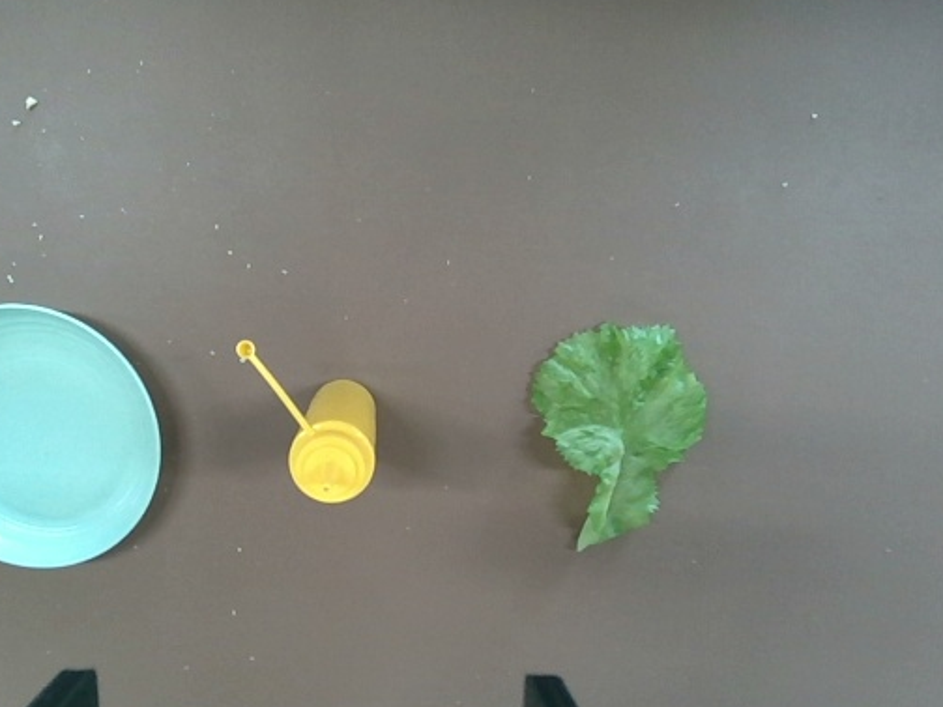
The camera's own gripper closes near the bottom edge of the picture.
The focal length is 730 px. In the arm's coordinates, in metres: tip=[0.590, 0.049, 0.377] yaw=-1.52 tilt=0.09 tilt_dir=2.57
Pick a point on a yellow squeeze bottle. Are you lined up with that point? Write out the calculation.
Yellow squeeze bottle: at (333, 461)
Spot straight below the gripper: (364, 455)
Gap right in the image ≈ -0.016 m
Gap up in the image ≈ -0.002 m
Image right, in the arm's axes = (cos(yaw), sin(yaw)) = (cos(-1.52), sin(-1.52)) = (0.051, -0.999)
Image up, in the arm's axes = (-sin(yaw), cos(yaw)) = (0.999, 0.051)
Move = gap right × image right + gap up × image up = -0.016 × (0.051, -0.999) + (-0.002) × (0.999, 0.051) = (-0.003, 0.016) m
Goal = tip + move = (0.590, 0.049) + (-0.003, 0.016) = (0.587, 0.065) m
Distance to move = √((-0.003)² + 0.016²) = 0.016 m
Lined up (within 0.02 m)? 0.016 < 0.02, so yes
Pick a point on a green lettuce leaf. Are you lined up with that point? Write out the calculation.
Green lettuce leaf: at (616, 395)
Spot straight below the gripper: (364, 455)
Gap right in the image ≈ 0.175 m
Gap up in the image ≈ 0.011 m
Image right, in the arm's axes = (cos(yaw), sin(yaw)) = (cos(-1.52), sin(-1.52)) = (0.051, -0.999)
Image up, in the arm's axes = (-sin(yaw), cos(yaw)) = (0.999, 0.051)
Move = gap right × image right + gap up × image up = 0.175 × (0.051, -0.999) + 0.011 × (0.999, 0.051) = (0.020, -0.174) m
Goal = tip + move = (0.590, 0.049) + (0.020, -0.174) = (0.610, -0.125) m
Distance to move = √(0.020² + (-0.174)²) = 0.175 m
Lined up (within 0.02 m)? 0.175 ≥ 0.02, so no
